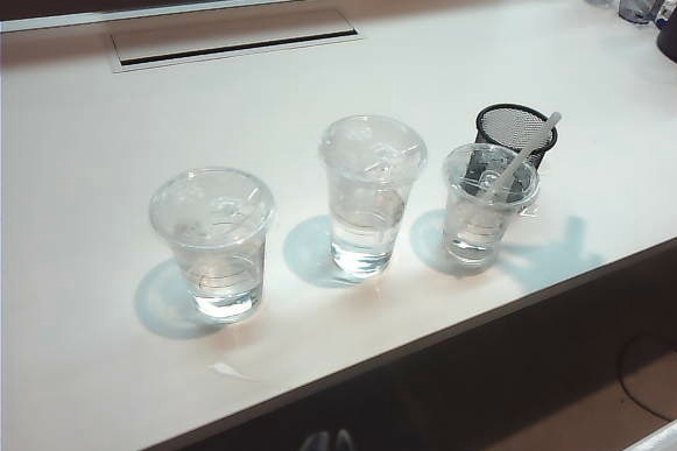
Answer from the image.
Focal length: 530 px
[request] Not the length, the width: how wide is the cup near (x=211, y=213) in millimetres? Roughly is fine.
[reply] 88 mm
[request] i need the depth for the cup near (x=211, y=213)
Use millimetres. Roughly is fine.
[reply] 427 mm
[request] Give me a length estimate for the cup near (x=211, y=213). Use millimetres. Roughly is fine.
[reply] 138 mm
